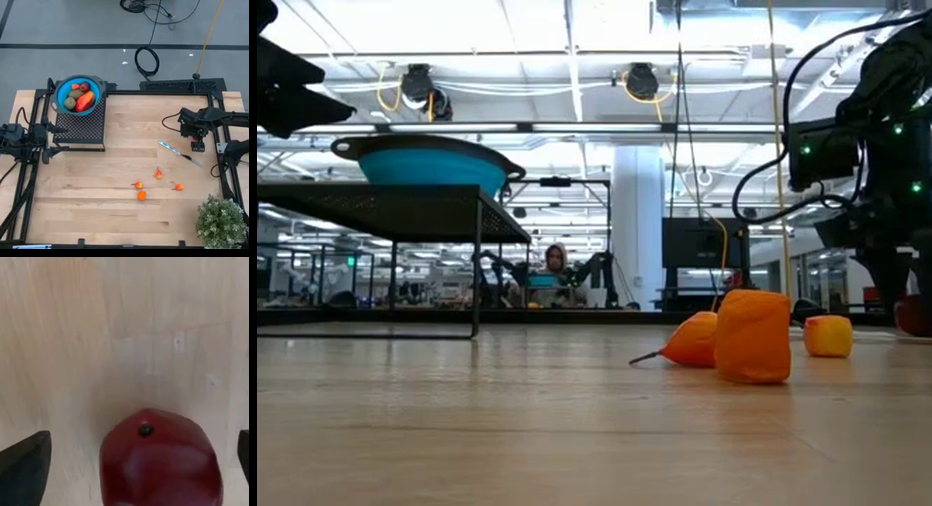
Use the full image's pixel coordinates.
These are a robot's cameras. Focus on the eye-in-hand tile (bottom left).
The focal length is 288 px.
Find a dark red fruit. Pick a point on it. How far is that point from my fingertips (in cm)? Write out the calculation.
Where the fingertips would meet: at (144, 441), depth ≈ 10.9 cm
Dark red fruit: at (161, 476), depth ≈ 9.7 cm
Forward = object depth - fingertip depth = 9.7 - 10.9 = -1.2 cm
Right of the fingertips ≈ 0.5 cm
Down from the fingertips ≈ 1.0 cm
Distance = √(forward² + right² + down²) = √((-1.2)² + 0.5² + 1.0²) = 1.6 cm
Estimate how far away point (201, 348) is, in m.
0.117
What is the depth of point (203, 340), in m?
0.115
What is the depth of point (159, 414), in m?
0.112
